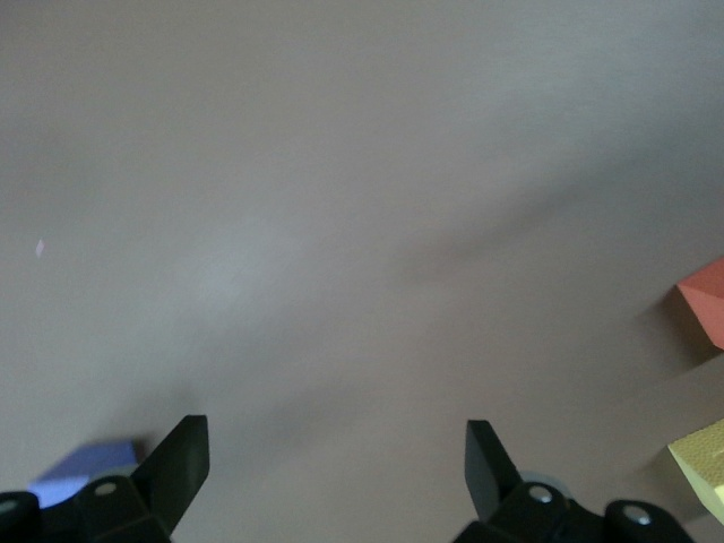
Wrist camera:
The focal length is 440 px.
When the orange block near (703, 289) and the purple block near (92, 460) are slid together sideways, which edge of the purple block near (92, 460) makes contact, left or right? Right
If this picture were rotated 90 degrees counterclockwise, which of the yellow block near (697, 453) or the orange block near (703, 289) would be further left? The orange block
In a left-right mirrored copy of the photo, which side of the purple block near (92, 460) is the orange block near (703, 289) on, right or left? Left
